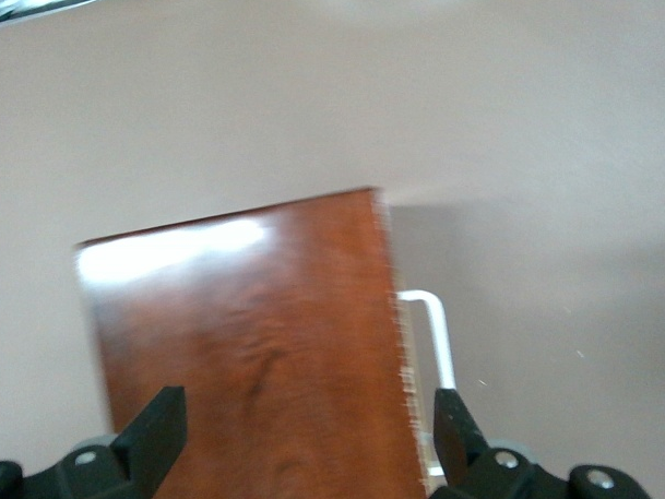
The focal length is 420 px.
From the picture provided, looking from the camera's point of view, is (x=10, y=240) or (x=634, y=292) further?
(x=10, y=240)

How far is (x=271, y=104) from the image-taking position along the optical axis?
55.0cm

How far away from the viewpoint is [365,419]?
326mm

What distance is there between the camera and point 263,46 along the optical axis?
1.803 feet

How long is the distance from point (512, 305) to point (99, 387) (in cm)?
56.8

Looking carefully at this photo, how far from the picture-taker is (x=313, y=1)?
21.22 inches

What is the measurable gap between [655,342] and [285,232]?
18.15 inches

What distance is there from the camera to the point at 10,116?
0.61m

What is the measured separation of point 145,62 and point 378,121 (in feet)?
1.07

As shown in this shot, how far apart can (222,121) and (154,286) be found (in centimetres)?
29.0

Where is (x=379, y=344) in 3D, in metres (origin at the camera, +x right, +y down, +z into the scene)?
(0.036, 0.073, 0.323)

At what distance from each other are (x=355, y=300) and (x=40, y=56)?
59.5 centimetres

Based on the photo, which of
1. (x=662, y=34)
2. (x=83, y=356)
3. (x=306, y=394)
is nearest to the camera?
(x=306, y=394)

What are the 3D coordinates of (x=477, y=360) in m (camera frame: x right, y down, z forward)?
(0.179, 0.137, 0.518)

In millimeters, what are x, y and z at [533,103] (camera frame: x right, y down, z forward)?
(241, -176, 502)

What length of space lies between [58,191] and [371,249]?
1.661 feet

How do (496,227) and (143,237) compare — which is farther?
(496,227)

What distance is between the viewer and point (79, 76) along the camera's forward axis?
1.931ft

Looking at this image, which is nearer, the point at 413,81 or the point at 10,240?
the point at 413,81

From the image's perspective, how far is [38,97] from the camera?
598 mm

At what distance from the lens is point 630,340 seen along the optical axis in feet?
1.61

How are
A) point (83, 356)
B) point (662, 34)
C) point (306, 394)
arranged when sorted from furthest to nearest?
point (83, 356)
point (662, 34)
point (306, 394)

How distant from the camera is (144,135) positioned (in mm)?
576
